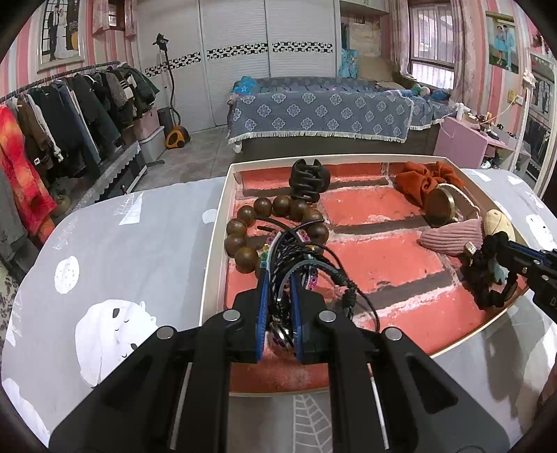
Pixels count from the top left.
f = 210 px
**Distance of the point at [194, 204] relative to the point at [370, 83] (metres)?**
3.334 m

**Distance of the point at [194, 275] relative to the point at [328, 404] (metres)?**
0.143 m

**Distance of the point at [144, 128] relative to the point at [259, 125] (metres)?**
1.718 m

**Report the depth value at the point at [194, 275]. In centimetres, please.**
17.0 cm

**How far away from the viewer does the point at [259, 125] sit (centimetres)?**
121.4 cm

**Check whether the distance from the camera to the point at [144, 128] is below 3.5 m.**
Yep

